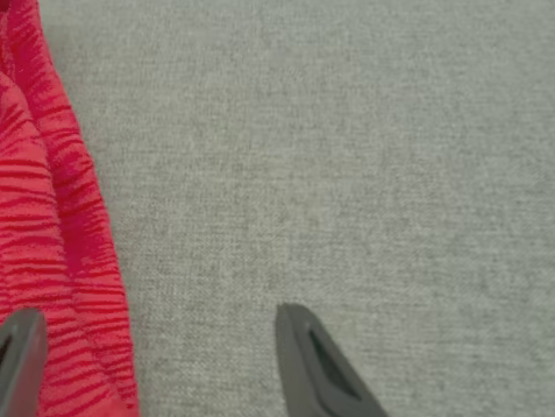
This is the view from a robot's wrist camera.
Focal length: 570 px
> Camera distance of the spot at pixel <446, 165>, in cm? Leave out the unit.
18.1
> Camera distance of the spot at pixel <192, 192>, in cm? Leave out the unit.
16.5
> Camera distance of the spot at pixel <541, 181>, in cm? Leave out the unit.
18.0
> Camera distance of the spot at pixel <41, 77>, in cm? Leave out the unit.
16.6
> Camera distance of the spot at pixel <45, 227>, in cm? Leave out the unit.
11.7
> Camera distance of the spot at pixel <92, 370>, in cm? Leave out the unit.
10.6
